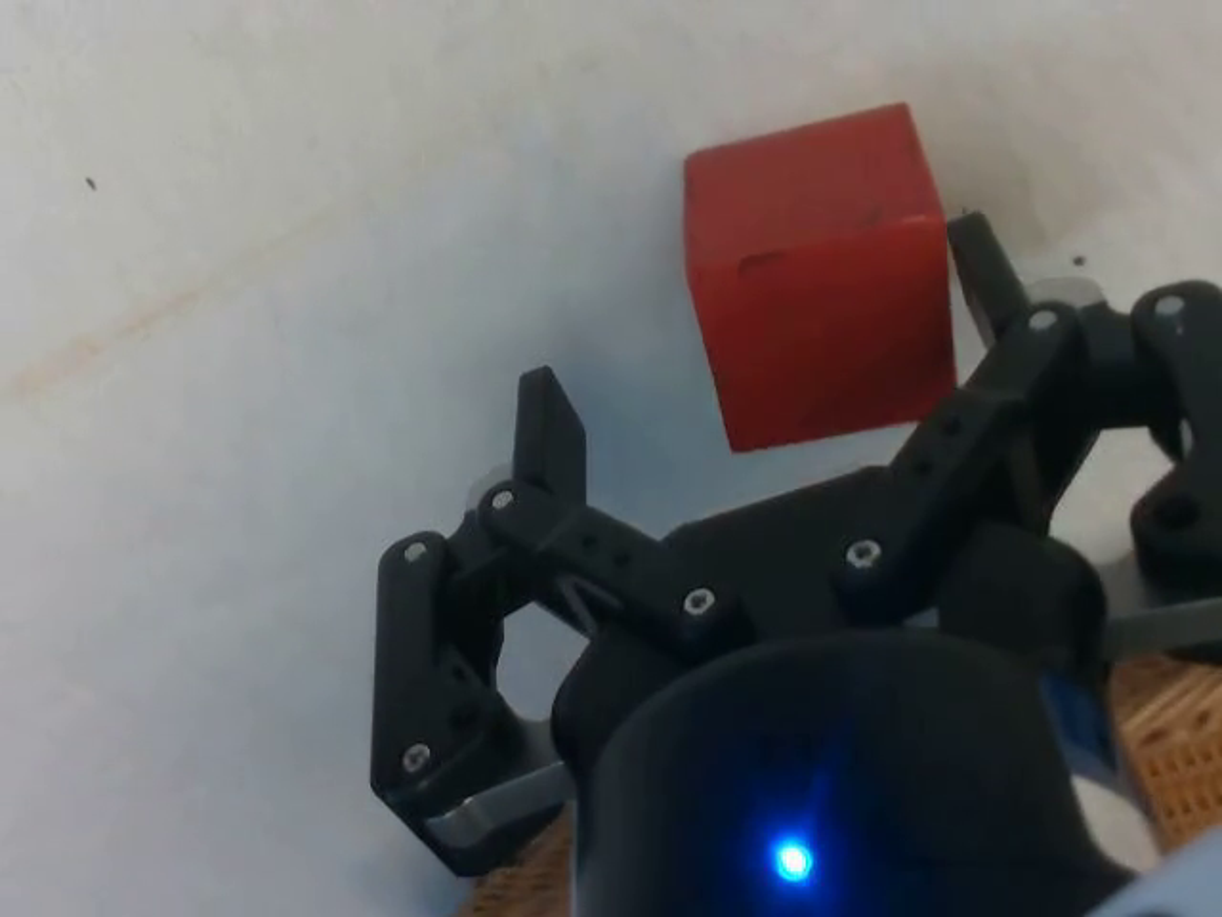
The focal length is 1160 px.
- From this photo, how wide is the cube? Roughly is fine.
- My estimate is 5 cm.
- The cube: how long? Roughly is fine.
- It's 7 cm long.
